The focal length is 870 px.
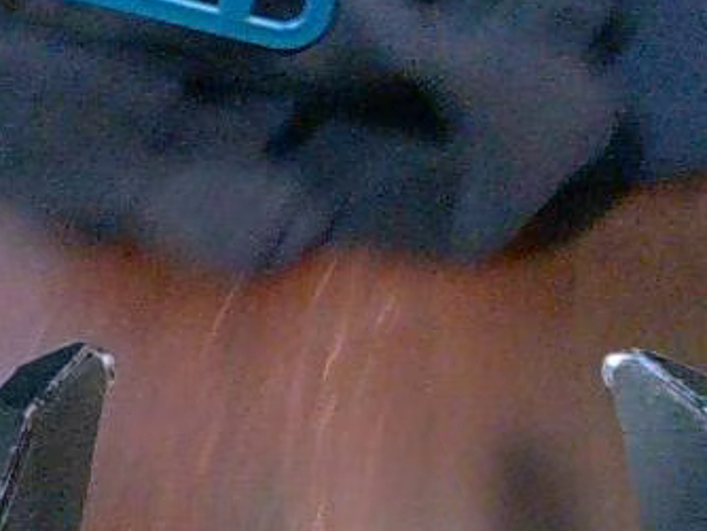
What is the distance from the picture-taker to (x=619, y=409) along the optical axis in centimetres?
11.3

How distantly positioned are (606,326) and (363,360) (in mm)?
70

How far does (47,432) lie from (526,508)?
0.166m

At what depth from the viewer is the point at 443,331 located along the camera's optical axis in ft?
0.835

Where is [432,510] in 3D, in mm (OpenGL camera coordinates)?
(21, -66, -235)

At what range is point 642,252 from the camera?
0.240 metres

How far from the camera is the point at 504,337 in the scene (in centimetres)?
24.7

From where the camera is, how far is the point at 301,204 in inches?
10.29

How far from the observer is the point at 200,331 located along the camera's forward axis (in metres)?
0.284

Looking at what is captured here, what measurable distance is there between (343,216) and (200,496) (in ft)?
0.314

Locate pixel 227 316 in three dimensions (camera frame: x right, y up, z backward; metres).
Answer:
(-0.041, -0.017, -0.282)

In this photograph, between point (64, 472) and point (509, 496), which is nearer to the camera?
point (64, 472)

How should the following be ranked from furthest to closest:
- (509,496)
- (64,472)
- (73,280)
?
(73,280), (509,496), (64,472)

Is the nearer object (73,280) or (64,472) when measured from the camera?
(64,472)

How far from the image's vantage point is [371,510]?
9.50 inches

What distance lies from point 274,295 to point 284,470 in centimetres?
5.6

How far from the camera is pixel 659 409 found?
3.99 inches
